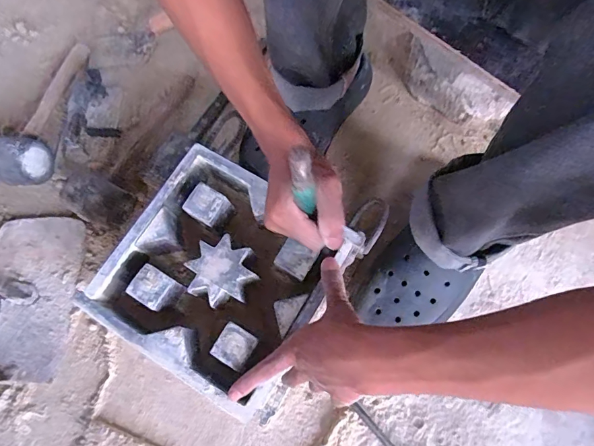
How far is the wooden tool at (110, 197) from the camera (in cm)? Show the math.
Edges: (184, 76), (111, 226)
Physical size across the view ~ 26.9 cm
Size in the image = sqrt((184 - 111)**2 + (226 - 76)**2) = 167 px
Focal length ~ 400 px
Depth = focal length * physical size / size in the image = 400 * 26.9 / 167 = 64.4 cm
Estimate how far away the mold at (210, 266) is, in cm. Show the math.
Edges: (101, 265), (274, 387)
Physical size across the view ~ 25.1 cm
Size in the image = sqrt((274 - 101)**2 + (387 - 265)**2) = 212 px
Depth = focal length * physical size / size in the image = 400 * 25.1 / 212 = 47.4 cm
